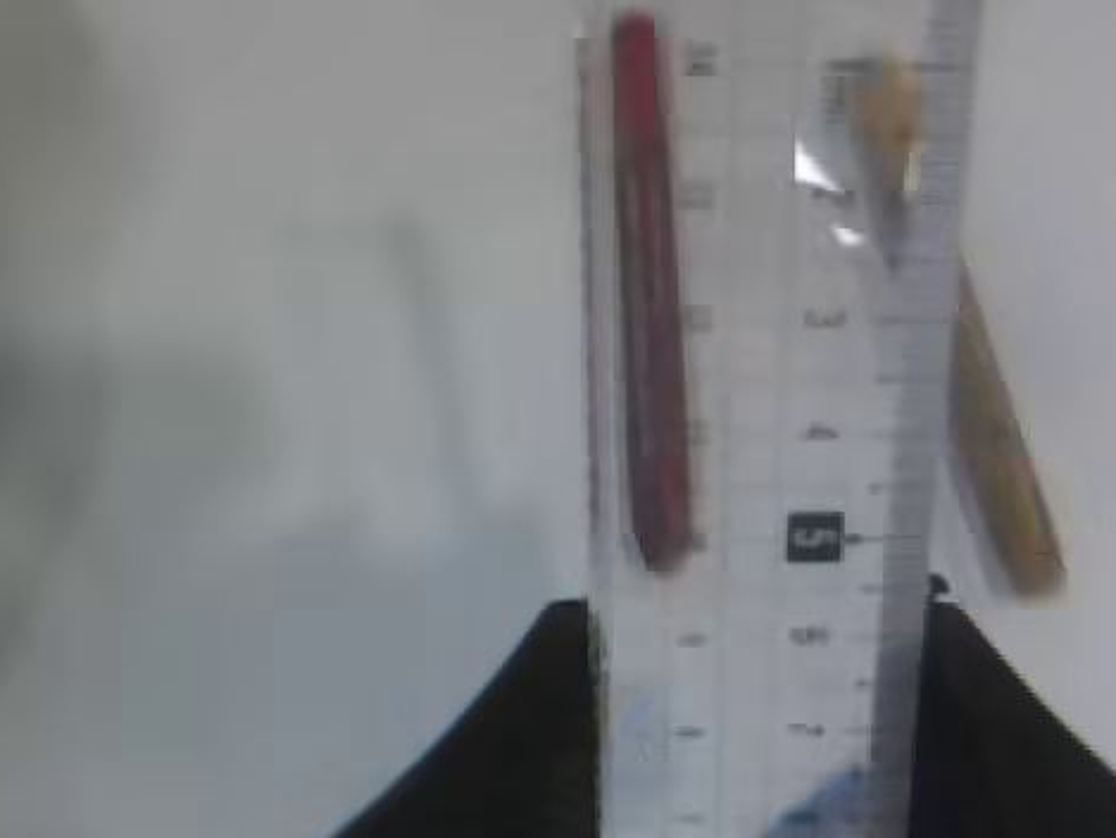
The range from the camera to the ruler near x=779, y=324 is 102 millimetres.
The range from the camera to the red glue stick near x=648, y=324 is 104 millimetres.
